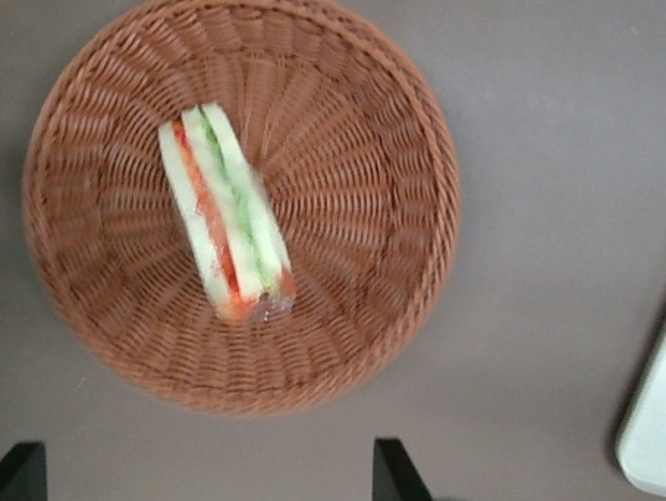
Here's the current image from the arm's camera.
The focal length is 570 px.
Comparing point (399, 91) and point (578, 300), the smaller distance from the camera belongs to point (399, 91).
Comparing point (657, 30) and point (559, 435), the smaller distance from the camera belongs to point (657, 30).
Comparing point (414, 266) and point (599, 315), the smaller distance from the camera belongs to point (414, 266).
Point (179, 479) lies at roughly 47.3 centimetres from the camera.
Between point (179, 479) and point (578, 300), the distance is 35.6 centimetres.
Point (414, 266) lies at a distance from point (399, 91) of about 12.1 centimetres.
